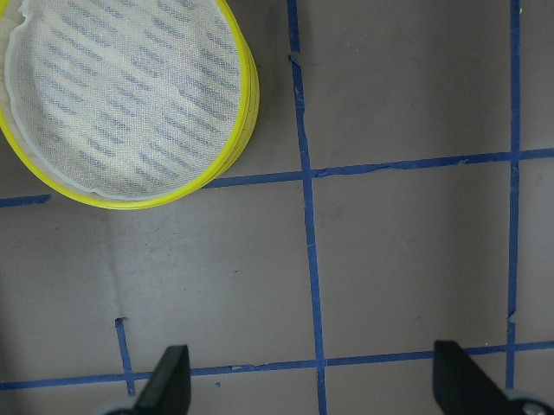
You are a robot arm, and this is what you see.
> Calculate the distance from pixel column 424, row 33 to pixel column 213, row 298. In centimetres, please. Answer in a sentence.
The direct distance between pixel column 424, row 33 and pixel column 213, row 298 works out to 38.7cm.
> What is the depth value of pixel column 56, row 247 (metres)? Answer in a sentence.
The range from the camera to pixel column 56, row 247 is 0.487m.
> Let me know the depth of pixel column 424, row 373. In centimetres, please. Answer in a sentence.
Pixel column 424, row 373 sits 50.8cm from the camera.
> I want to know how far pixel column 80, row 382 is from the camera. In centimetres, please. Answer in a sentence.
From the lens, pixel column 80, row 382 is about 52.1cm away.
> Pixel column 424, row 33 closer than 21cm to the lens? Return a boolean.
false
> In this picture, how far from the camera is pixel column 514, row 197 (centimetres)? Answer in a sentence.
The z-distance from the camera to pixel column 514, row 197 is 46.4cm.
